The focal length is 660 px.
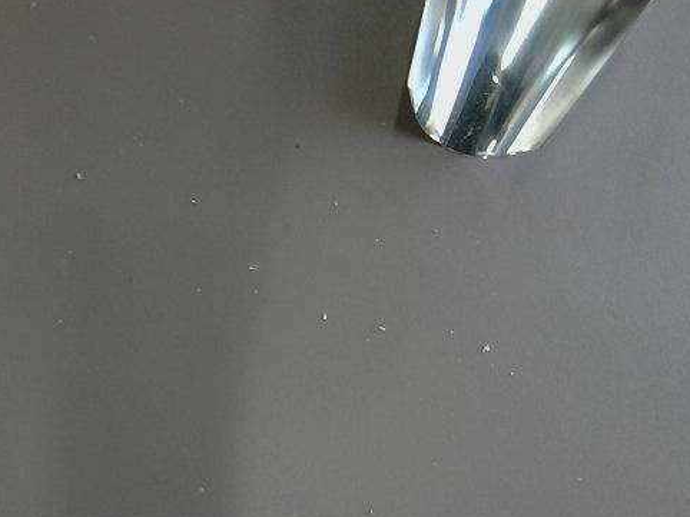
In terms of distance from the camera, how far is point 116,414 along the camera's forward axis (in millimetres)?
319

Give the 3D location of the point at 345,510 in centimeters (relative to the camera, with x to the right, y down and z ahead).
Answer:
(0.0, 12.5, 32.5)

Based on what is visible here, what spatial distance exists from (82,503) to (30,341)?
0.08 metres

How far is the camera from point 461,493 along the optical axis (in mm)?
328

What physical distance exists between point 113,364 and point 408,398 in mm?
146

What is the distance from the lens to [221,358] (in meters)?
0.32

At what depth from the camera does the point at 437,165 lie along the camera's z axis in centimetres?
32.6

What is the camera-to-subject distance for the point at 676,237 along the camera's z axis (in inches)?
13.06

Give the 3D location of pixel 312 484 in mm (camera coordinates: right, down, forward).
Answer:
(-16, 112, 324)

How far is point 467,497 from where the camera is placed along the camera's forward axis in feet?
1.08

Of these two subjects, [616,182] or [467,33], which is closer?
[467,33]

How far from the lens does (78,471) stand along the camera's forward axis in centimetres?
31.8

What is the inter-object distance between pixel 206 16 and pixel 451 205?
14.9cm

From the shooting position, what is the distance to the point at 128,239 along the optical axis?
1.044 feet

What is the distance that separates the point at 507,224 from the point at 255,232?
123 mm

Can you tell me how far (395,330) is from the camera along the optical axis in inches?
12.81

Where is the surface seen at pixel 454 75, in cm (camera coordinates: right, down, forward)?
(5.0, -8.3, 30.8)

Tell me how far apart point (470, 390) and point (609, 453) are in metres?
0.08

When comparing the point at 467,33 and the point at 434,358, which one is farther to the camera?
the point at 434,358

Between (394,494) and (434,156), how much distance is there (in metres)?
0.17
